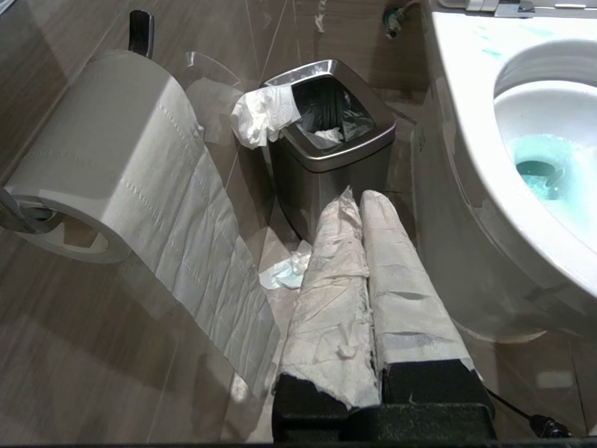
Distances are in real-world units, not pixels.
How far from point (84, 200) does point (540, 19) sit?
660 millimetres

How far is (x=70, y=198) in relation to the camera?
18.4 cm

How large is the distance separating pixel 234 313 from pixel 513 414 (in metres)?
0.608

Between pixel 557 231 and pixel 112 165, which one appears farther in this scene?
pixel 557 231

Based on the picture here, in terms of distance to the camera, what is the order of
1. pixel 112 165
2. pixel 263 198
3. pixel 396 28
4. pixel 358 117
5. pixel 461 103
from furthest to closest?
1. pixel 396 28
2. pixel 263 198
3. pixel 358 117
4. pixel 461 103
5. pixel 112 165

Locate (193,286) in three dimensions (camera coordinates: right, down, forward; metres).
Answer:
(-0.074, 0.044, 0.291)

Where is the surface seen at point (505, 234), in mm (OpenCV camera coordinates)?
(214, 10, 407)

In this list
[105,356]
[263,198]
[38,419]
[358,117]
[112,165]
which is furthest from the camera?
[263,198]

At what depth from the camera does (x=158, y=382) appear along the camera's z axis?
462mm

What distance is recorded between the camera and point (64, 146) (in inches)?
7.70

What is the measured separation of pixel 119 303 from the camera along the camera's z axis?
1.222 ft

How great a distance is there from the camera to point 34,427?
288 mm

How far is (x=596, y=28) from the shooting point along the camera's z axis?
0.558 m

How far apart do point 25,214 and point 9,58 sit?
0.405ft

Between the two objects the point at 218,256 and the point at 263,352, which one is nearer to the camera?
the point at 218,256

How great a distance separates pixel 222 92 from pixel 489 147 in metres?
0.362

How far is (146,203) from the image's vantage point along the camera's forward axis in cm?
22.1

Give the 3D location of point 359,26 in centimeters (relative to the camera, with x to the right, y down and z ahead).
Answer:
(15.4, -49.7, 101.6)

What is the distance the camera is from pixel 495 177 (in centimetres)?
42.9

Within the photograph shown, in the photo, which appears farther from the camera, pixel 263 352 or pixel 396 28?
pixel 396 28

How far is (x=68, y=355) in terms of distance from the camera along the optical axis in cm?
31.5

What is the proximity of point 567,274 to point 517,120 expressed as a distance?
1.142ft

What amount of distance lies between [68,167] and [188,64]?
316mm
